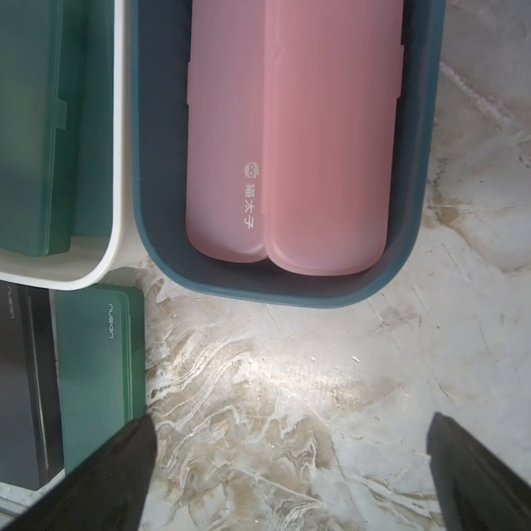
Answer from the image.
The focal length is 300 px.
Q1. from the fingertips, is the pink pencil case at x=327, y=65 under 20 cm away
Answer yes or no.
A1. Yes

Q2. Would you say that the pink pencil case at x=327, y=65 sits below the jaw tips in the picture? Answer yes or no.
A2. No

